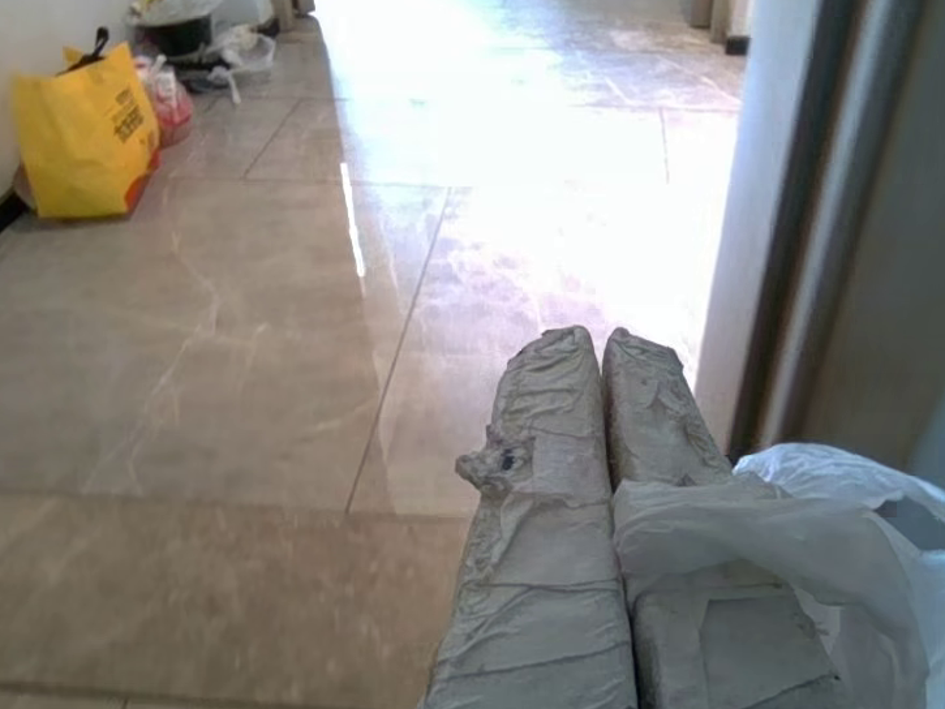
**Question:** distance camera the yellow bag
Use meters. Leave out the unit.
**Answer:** 1.43

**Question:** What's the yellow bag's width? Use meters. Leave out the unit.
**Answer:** 0.25

